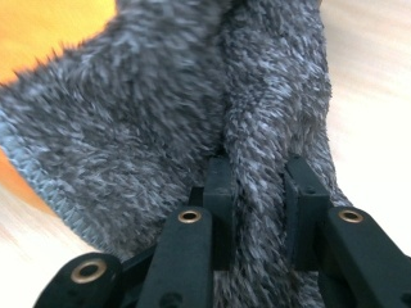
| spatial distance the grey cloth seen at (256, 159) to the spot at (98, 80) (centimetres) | 5.4 |
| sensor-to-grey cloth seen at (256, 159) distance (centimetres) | 8.2 |
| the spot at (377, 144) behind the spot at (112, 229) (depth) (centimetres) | 9.3 |
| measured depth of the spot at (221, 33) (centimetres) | 9.6 |
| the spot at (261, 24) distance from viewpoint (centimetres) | 9.7 |
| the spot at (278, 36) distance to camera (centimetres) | 9.6 |
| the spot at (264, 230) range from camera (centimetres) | 7.6 |
